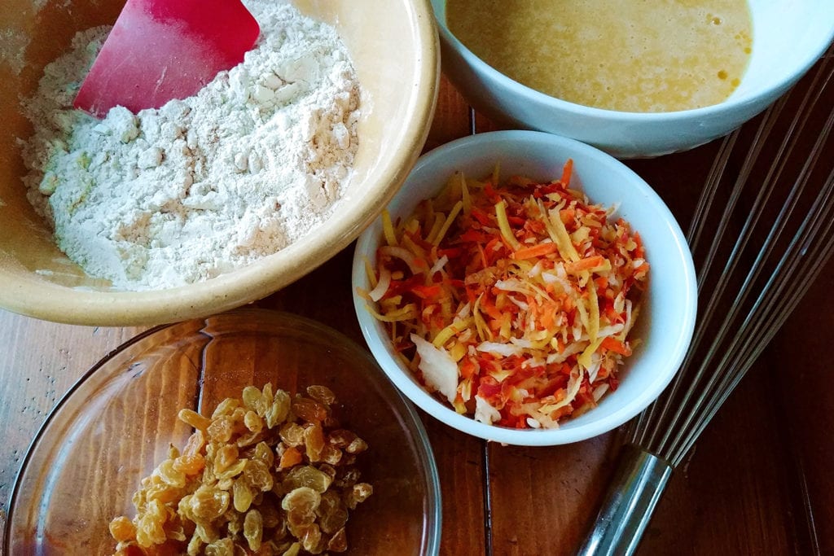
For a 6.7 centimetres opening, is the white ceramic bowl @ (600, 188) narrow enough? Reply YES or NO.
NO.
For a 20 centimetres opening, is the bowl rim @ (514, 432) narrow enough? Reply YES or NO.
YES.
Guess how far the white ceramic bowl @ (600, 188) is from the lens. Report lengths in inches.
About 18.2 inches.
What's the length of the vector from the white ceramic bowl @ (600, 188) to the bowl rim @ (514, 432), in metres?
About 0.125 metres.
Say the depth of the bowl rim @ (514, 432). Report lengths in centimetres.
About 41.3 centimetres.
